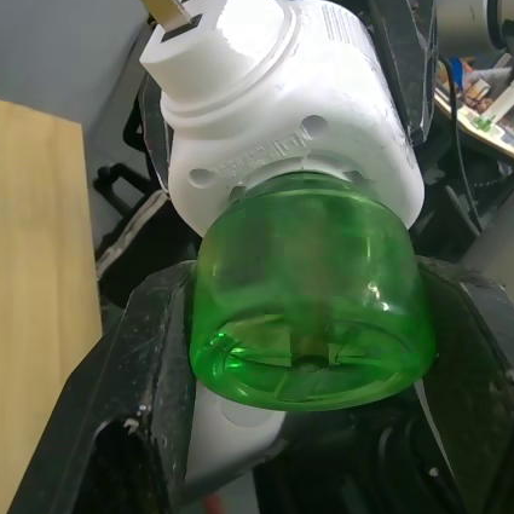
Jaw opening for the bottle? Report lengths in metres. About 0.039 m
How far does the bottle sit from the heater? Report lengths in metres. About 0.037 m
